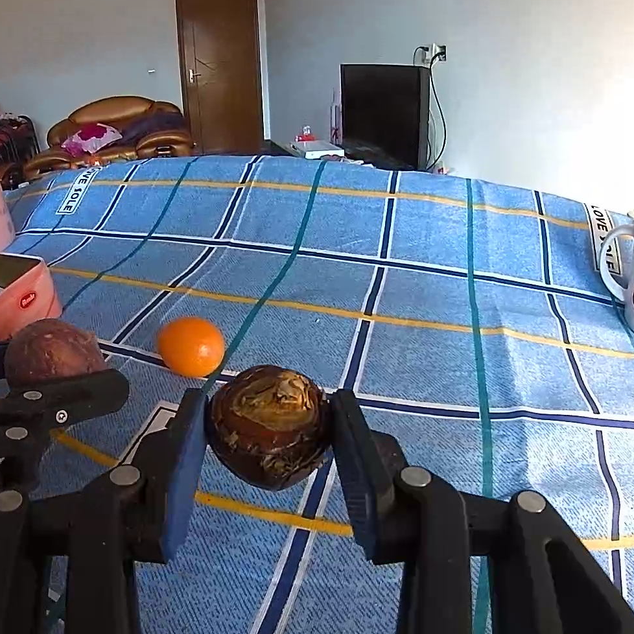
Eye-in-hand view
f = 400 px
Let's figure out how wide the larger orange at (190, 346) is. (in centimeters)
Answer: 4.0 cm.
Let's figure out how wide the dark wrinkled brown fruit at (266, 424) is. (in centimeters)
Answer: 3.5 cm.
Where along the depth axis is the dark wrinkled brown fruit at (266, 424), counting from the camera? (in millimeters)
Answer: 105 mm.
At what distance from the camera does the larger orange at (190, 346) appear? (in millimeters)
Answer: 220 mm.
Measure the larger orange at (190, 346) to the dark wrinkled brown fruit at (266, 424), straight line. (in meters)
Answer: 0.123 m.
